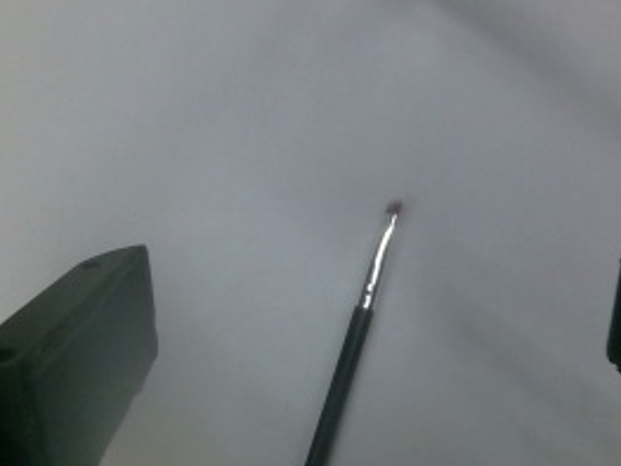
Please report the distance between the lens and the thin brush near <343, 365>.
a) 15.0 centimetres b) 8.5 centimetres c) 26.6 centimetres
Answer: a) 15.0 centimetres
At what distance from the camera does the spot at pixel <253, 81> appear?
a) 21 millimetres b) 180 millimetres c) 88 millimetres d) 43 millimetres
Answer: b) 180 millimetres
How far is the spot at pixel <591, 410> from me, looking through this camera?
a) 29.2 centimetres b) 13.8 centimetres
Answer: b) 13.8 centimetres
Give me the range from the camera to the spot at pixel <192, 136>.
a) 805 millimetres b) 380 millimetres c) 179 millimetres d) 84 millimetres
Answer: c) 179 millimetres
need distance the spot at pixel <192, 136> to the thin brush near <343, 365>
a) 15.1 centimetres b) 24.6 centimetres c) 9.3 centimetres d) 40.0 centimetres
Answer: c) 9.3 centimetres
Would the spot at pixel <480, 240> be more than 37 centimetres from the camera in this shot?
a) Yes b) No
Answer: b) No
